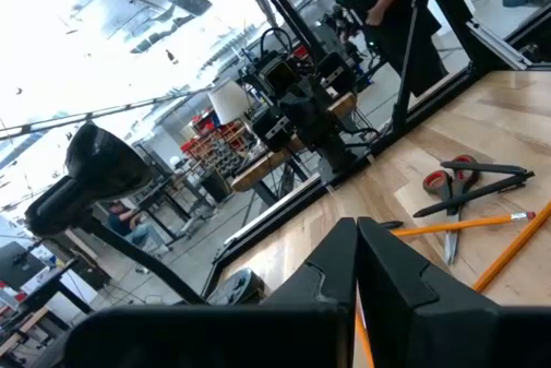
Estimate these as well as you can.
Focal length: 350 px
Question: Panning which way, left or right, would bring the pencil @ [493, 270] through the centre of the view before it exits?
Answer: right

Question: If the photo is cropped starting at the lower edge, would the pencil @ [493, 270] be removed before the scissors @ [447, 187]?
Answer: yes

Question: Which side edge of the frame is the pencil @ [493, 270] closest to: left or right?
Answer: right

